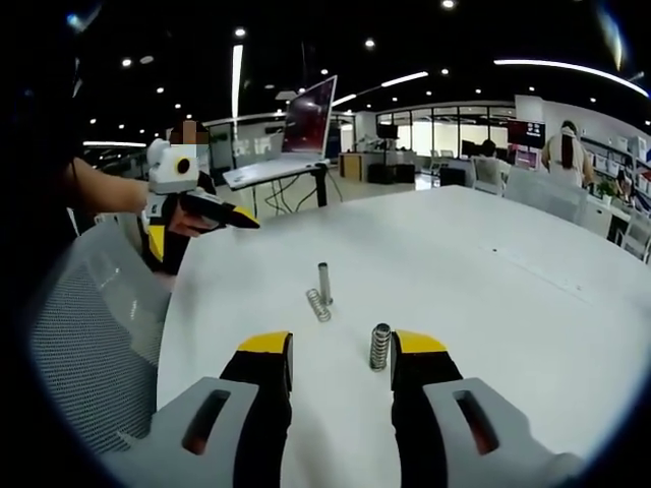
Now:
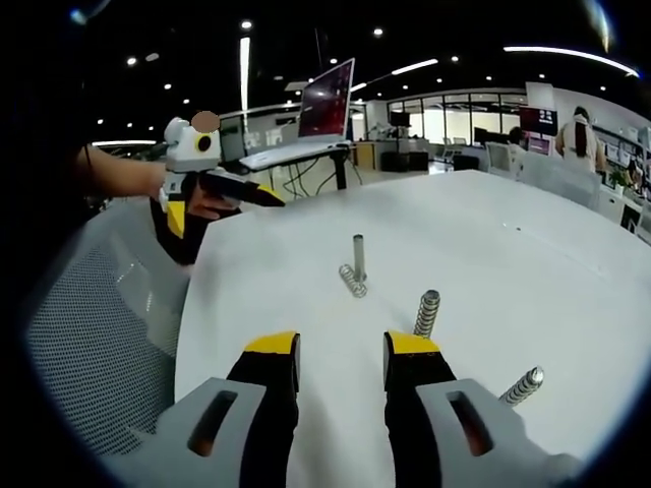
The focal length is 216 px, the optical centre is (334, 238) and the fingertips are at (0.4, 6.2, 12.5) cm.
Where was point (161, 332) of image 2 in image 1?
[145, 344]
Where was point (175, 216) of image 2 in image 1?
[155, 240]
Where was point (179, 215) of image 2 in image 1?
[159, 239]
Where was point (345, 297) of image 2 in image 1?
[312, 321]
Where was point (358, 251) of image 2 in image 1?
[323, 278]
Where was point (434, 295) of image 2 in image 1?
[385, 328]
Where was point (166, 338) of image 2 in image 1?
[149, 349]
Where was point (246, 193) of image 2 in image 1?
[223, 215]
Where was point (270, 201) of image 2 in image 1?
[245, 223]
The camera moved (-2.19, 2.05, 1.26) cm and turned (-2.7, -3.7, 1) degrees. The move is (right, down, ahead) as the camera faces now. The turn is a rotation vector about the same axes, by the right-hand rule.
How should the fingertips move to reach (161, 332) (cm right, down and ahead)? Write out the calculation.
In image 1: (145, 344)
Lens distortion: too large to triangulate
Depth ≈ 17.7 cm
Right of the camera ≈ -20.6 cm
Down from the camera ≈ 11.3 cm
From the fingertips = (right, down, depth) - fingertips = (-20.6, 11.3, 17.7) - (0.4, 6.2, 12.5) = (-21.0, 5.1, 5.2) cm
If I closed now, would that point be between the fingertips? no
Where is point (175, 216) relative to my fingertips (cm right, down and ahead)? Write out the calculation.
In image 1: (155, 240)
Lens distortion: too large to triangulate
Depth ≈ 17.6 cm
Right of the camera ≈ -16.2 cm
Down from the camera ≈ -2.3 cm
From the fingertips = (right, down, depth) - fingertips = (-16.2, -2.3, 17.6) - (0.4, 6.2, 12.5) = (-16.6, -8.5, 5.1) cm
If I closed now, would that point be between the fingertips? no
